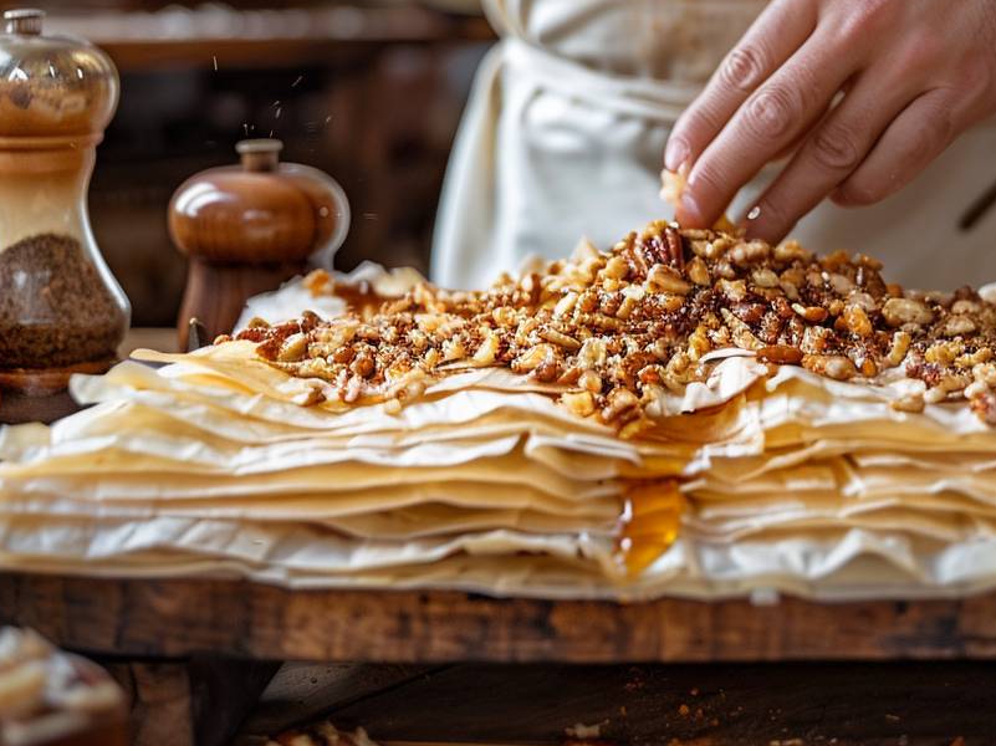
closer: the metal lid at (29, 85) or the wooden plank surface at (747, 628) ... wooden plank surface
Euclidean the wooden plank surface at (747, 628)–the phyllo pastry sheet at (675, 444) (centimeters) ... 7.4
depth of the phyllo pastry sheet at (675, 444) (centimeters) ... 74.5
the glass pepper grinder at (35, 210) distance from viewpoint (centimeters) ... 88.4
